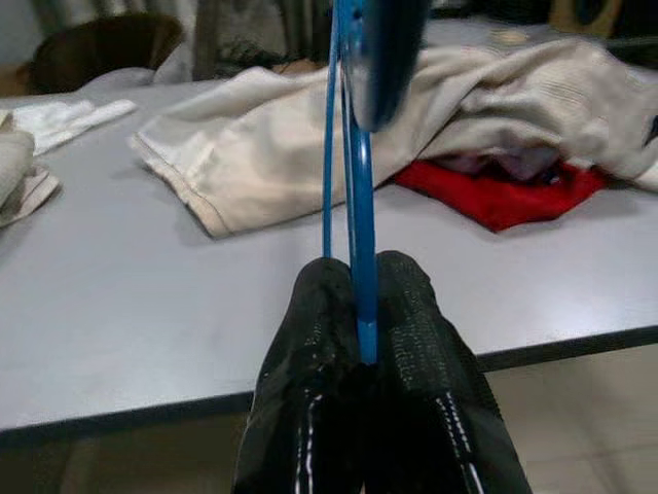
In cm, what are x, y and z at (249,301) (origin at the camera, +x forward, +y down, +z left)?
(23.5, 3.3, 4.5)

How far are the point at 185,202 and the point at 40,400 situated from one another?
178 mm

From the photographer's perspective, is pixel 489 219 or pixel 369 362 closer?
pixel 369 362

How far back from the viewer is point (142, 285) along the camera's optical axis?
25.1 centimetres

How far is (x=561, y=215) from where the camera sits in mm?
287

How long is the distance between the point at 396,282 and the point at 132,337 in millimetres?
187

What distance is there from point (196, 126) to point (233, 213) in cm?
16.8

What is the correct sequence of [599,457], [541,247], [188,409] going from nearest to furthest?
1. [188,409]
2. [541,247]
3. [599,457]

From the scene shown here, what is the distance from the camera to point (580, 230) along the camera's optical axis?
272 millimetres

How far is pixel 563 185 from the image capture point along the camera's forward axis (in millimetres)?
310

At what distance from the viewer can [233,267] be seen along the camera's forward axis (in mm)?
261

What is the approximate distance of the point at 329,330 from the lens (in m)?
0.063

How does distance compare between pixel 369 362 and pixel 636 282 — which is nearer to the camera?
pixel 369 362

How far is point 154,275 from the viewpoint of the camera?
25.8 centimetres

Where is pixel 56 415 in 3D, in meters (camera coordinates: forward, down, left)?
(0.179, 0.074, 0.118)

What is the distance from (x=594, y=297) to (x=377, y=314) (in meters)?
0.201

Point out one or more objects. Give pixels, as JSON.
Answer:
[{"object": "blue hanger", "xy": [356, 205]}]

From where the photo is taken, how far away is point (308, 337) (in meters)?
0.062
